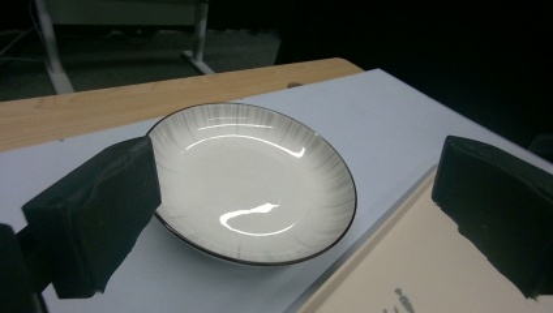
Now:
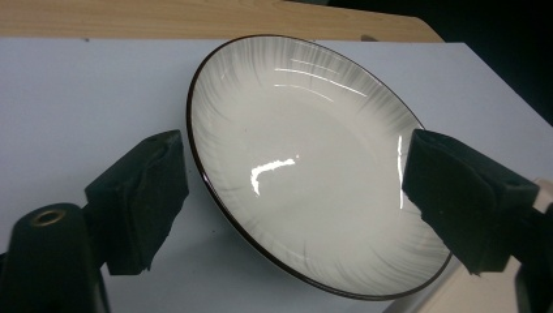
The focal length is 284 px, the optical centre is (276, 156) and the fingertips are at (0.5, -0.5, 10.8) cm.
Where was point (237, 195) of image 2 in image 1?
[182, 220]
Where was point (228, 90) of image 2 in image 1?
[170, 150]
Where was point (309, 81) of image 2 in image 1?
[236, 129]
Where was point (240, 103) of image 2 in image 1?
[182, 158]
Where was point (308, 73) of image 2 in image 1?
[234, 124]
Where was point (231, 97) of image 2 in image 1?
[172, 154]
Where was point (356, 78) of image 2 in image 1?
[272, 120]
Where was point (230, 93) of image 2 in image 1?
[171, 151]
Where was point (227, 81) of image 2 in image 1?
[168, 144]
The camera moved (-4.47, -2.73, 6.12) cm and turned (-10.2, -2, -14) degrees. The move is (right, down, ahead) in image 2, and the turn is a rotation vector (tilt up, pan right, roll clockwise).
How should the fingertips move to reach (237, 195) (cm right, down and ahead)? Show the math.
Same point in image 1: (182, 220)
Lens distortion: small
Without the rotation = (182, 220) rotated by (10.2, 2, 14) degrees = (188, 146)
Parallax in x = 188 − 237 = -49 px
Pixels from centre = 188 − 276 = -88 px
Depth = (focal length × move right − pixels from centre × move ahead) ÷ parallax = (284 × (-4.47) − (-88) × 6.12) ÷ (-49) = (-1269.48 − (-538.56)) ÷ (-49) = -730.92 ÷ (-49) = 14.9 cm
Right of the camera = (x − centre x) × depth ÷ focal length = (237 − 276) × 14.9 ÷ 284 = -2.0 cm
Down from the camera = (y − centre y) × depth ÷ focal length = (195 − 156) × 14.9 ÷ 284 = 2.0 cm
Offset = (right, down, depth) − fingertips = (-2.0, 2.0, 14.9) − (0.5, -0.5, 10.8) = (-2.5, 2.5, 4.1) cm
If I closed now, would that point be between the fingertips? no
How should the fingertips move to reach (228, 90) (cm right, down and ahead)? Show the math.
Same point in image 1: (170, 150)
Lens distortion: small
Without the rotation = (170, 150) rotated by (10.2, 2, 14) degrees = (189, 75)
Parallax in x = 189 − 228 = -39 px
Pixels from centre = 189 − 276 = -87 px
Depth = (focal length × move right − pixels from centre × move ahead) ÷ parallax = (284 × (-4.47) − (-87) × 6.12) ÷ (-39) = (-1269.48 − (-532.44)) ÷ (-39) = -737.04 ÷ (-39) = 18.9 cm
Right of the camera = (x − centre x) × depth ÷ focal length = (228 − 276) × 18.9 ÷ 284 = -3.2 cm
Down from the camera = (y − centre y) × depth ÷ focal length = (90 − 156) × 18.9 ÷ 284 = -4.4 cm
Offset = (right, down, depth) − fingertips = (-3.2, -4.4, 18.9) − (0.5, -0.5, 10.8) = (-3.7, -3.9, 8.1) cm
If I closed now, would that point be between the fingertips? no
